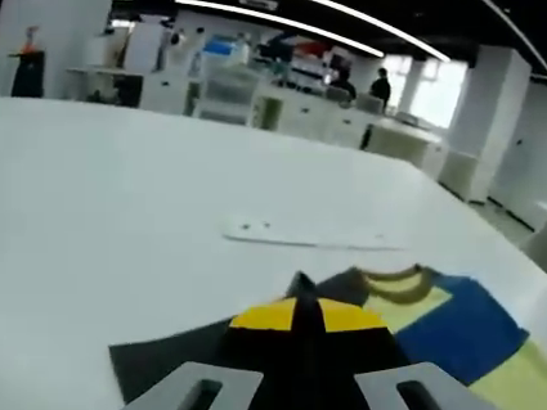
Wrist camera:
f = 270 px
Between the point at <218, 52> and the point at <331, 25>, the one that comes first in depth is the point at <218, 52>.
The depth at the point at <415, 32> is 4.1 m.
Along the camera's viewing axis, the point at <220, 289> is 0.3 m out.
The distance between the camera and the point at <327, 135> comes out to 2.4 m.
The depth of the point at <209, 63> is 2.0 m.
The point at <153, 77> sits 1.9 m from the camera.
